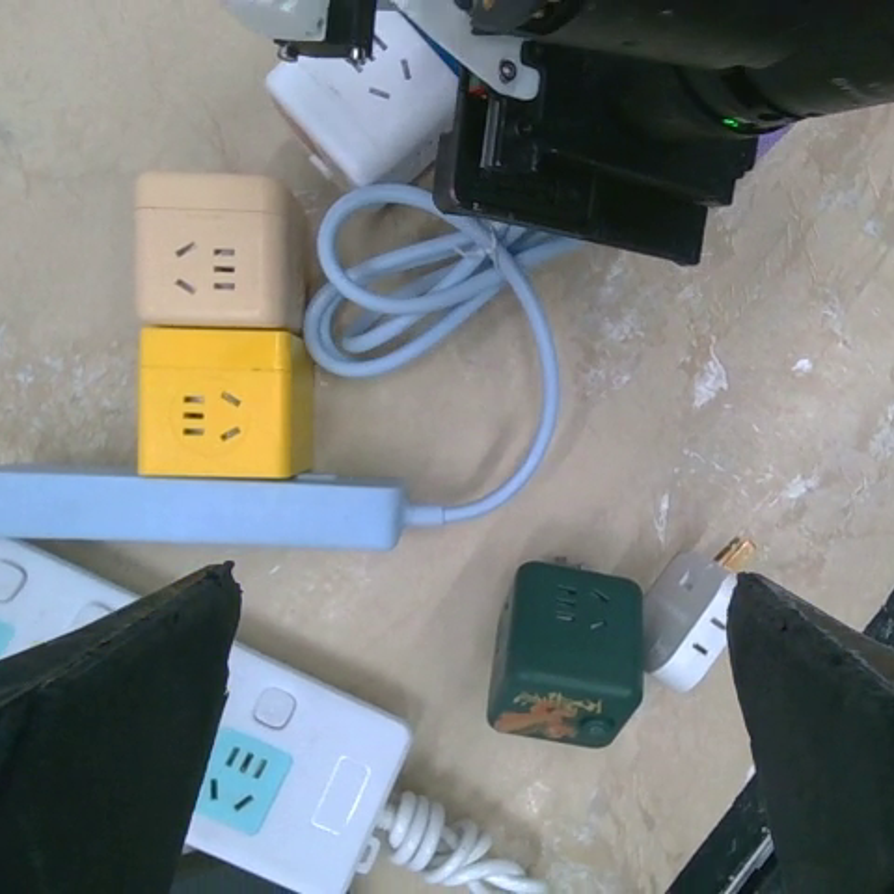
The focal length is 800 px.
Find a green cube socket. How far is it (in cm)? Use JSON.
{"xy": [565, 693], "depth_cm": 31.4}
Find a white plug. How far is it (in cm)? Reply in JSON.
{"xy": [691, 591], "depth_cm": 34.9}
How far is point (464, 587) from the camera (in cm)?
38.3
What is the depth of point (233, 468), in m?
0.315
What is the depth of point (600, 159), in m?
0.225
